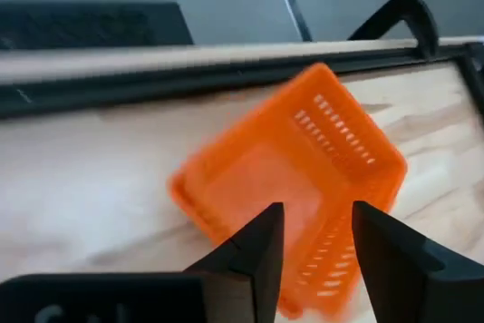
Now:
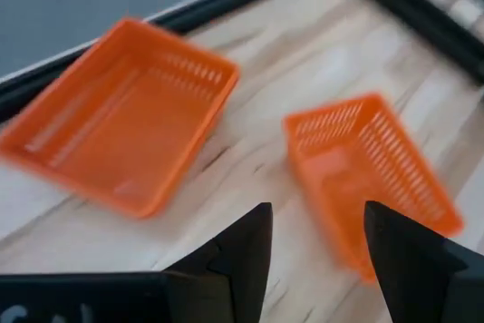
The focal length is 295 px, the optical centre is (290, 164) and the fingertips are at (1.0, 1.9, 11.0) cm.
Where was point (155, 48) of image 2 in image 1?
[328, 104]
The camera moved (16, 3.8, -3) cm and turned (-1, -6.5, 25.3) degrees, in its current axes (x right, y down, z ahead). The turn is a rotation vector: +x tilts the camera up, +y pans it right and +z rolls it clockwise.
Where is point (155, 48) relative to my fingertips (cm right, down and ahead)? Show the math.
Same point in image 1: (328, 104)
Lens distortion: small
With the camera's turn undone = (328, 104) rotated by (1, 6.5, -25.3) degrees = (330, 80)
Disparity in x = 330 - 155 = 175 px
Pixels from centre = 330 - 290 = 40 px
Depth = (focal length × move right - pixels from centre × move ahead) / disparity = (295 × 16 - 40 × (-3)) / 175 = (4720 - (-120)) / 175 = 4840 / 175 = 27.7 cm
Right of the camera ≈ -12.9 cm
Down from the camera ≈ -11.0 cm
Offset = (right, down, depth) - fingertips = (-12.9, -11.0, 27.7) - (1.0, 1.9, 11.0) = (-13.9, -12.9, 16.7) cm
Would closing now pinch that exact spot? no
